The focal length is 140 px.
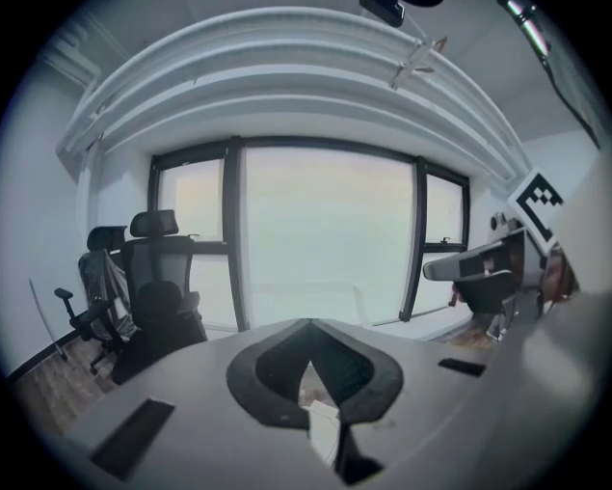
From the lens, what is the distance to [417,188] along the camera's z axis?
46.04 inches

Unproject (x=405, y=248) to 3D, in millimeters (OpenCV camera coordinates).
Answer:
(986, 34, 1280)

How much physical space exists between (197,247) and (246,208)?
0.552 meters

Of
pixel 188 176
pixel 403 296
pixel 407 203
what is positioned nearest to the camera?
pixel 188 176

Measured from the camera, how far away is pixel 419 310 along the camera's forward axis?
1.383m

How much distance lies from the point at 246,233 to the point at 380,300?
1426 millimetres

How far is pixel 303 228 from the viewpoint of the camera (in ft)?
3.903

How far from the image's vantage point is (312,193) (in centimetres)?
115.7

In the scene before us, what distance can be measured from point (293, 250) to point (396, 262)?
1010mm

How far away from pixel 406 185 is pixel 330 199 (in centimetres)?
80.2

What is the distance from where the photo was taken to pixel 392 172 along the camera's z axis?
117.1cm

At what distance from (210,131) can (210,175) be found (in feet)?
1.191

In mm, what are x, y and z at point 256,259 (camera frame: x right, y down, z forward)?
(-419, 128, 1200)

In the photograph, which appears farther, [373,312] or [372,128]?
[373,312]

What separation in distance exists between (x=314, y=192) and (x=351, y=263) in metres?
0.696

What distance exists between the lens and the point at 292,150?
3.601 feet

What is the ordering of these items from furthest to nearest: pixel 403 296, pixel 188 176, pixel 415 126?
pixel 403 296, pixel 188 176, pixel 415 126

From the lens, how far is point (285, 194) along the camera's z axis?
45.06 inches

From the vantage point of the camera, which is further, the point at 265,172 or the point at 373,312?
the point at 373,312

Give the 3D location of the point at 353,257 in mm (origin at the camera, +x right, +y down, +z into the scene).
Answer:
(419, 107, 1251)

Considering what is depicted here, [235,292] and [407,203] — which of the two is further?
[407,203]

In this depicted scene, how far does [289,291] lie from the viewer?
1.254 metres

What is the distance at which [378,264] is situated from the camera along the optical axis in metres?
1.278
